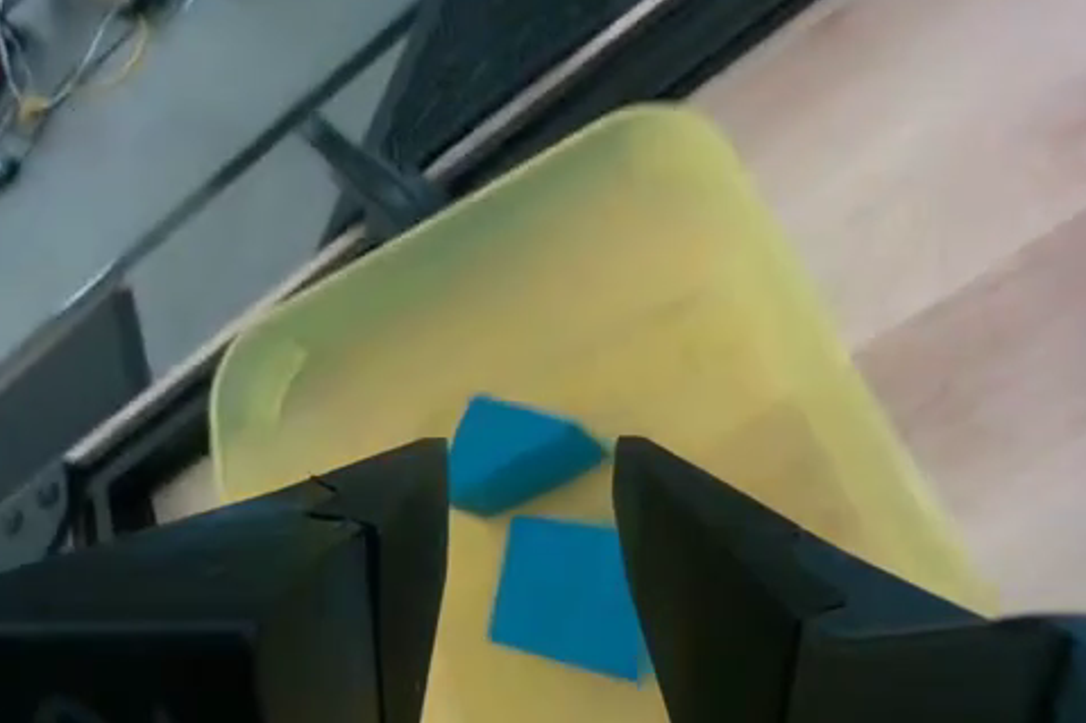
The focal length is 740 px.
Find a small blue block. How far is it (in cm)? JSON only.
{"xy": [563, 617], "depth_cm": 16.5}
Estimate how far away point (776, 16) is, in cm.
21.8
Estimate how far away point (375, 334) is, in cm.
18.5
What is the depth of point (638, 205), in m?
0.164
